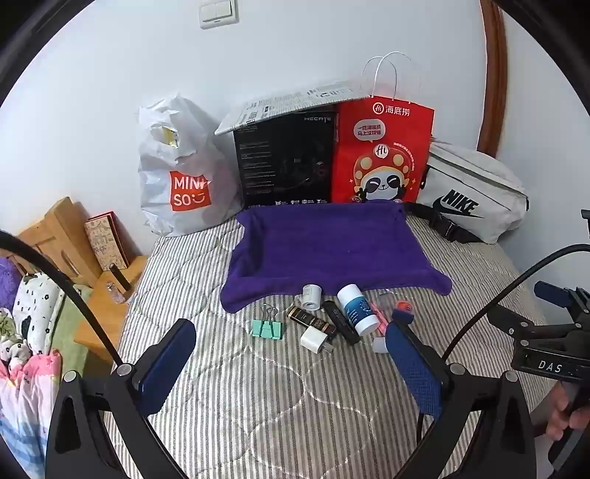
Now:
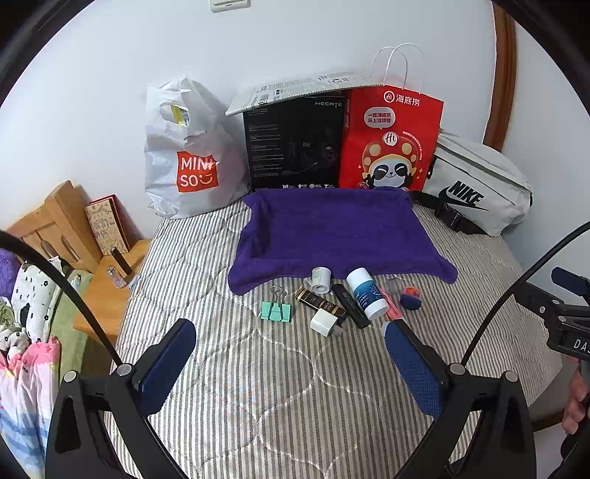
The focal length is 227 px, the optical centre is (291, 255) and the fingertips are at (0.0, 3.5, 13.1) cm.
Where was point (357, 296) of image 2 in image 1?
[347, 312]
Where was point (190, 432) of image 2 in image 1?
[185, 445]
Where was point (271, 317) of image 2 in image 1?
[262, 334]
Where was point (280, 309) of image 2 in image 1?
[270, 326]
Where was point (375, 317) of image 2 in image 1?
[366, 333]
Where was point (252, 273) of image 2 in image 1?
[244, 291]
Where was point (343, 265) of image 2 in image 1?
[334, 281]
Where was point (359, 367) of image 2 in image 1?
[350, 384]
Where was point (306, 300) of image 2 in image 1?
[296, 318]
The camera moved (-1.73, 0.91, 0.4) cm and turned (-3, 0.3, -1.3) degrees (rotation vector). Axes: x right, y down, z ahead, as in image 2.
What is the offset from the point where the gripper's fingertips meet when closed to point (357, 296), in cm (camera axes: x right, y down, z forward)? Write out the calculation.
Same point in image 1: (347, 312)
Lens distortion: small
Without the rotation = (347, 312) rotated by (3, -0.3, 1.3) degrees = (344, 301)
Shift in x = 344 − 357 = -13 px
Pixels from centre = 344 − 291 = 53 px
Depth = (focal length × move right − pixels from centre × move ahead) ÷ shift = (227 × (-1.73) − 53 × 0.4) ÷ (-13) = (-392.71 − 21.2) ÷ (-13) = -413.91 ÷ (-13) = 31.8 cm
Right of the camera ≈ 9.7 cm
Down from the camera ≈ 5.9 cm
From the fingertips = (right, down, depth) − fingertips = (9.7, 5.9, 31.8) − (0.0, 3.5, 13.1) = (9.7, 2.4, 18.7) cm
Between the fingers? no
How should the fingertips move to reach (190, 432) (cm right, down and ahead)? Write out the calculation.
Same point in image 1: (185, 445)
Lens distortion: too large to triangulate
Depth by eye ≈ 19.7 cm
Right of the camera ≈ -12.5 cm
Down from the camera ≈ 22.0 cm
From the fingertips = (right, down, depth) − fingertips = (-12.5, 22.0, 19.7) − (0.0, 3.5, 13.1) = (-12.5, 18.5, 6.6) cm
Between the fingers? no
